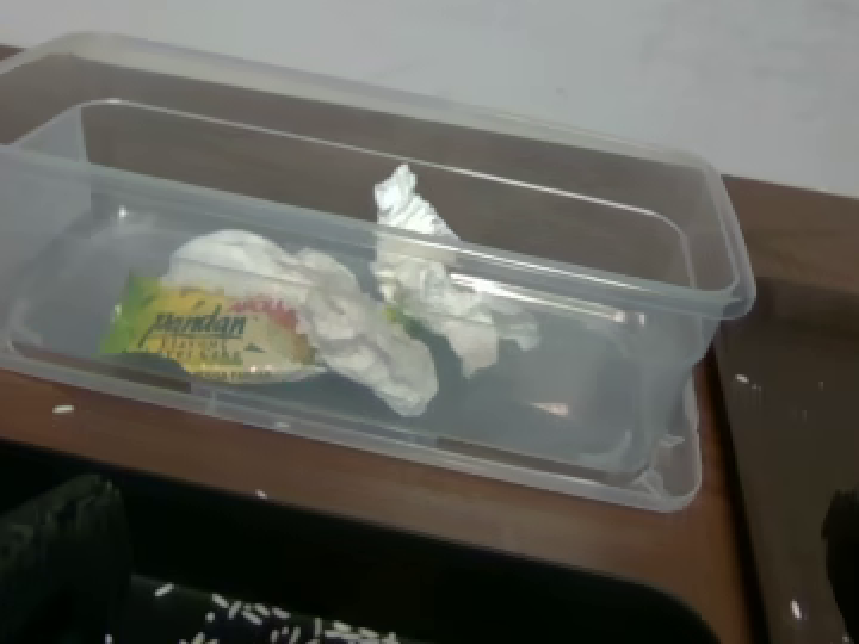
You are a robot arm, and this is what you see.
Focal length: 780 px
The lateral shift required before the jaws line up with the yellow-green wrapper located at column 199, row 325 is 11.2 cm to the left.
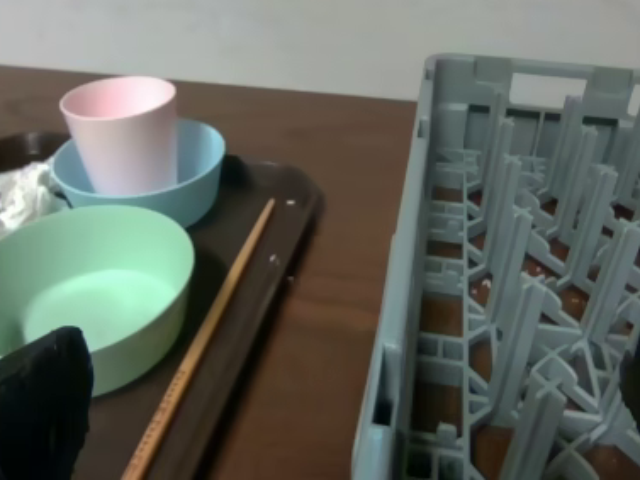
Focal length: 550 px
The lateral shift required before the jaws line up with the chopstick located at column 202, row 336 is 8.2 cm to the left.
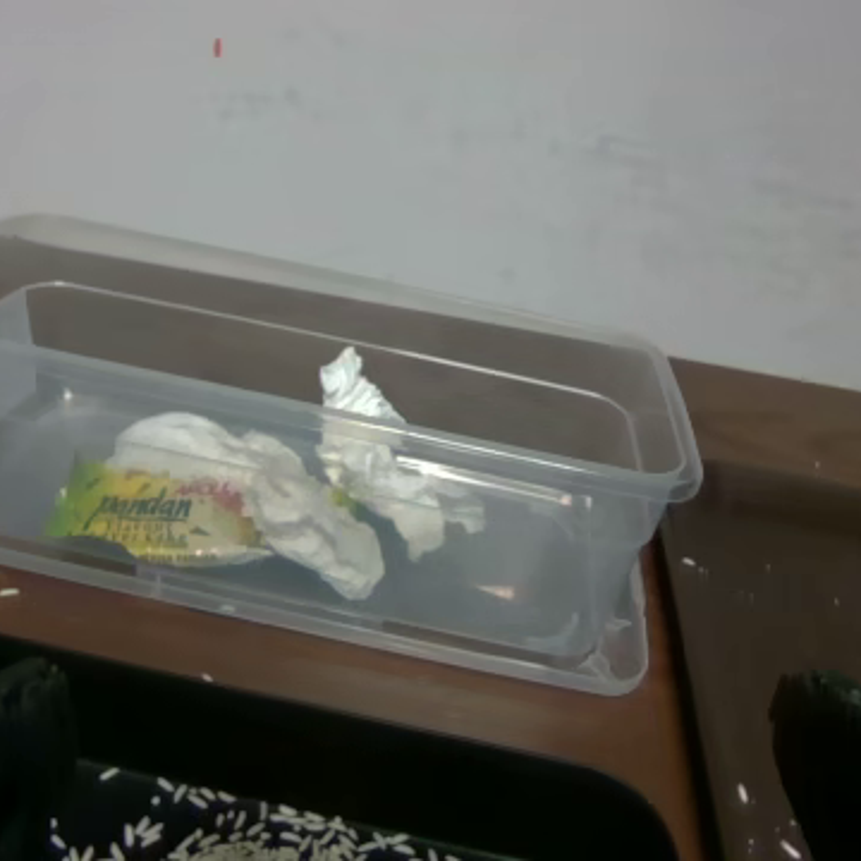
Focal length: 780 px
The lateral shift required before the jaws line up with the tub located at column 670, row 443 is 9.5 cm to the right.
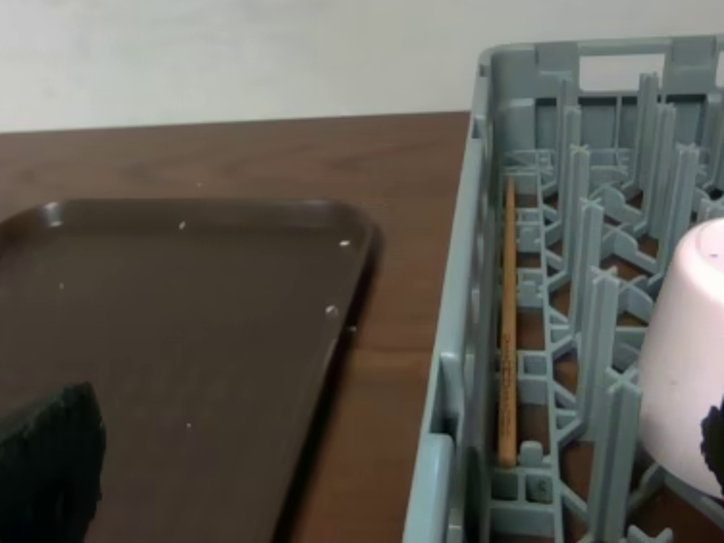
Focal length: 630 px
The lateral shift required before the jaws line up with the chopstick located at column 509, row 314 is 5.8 cm to the right.
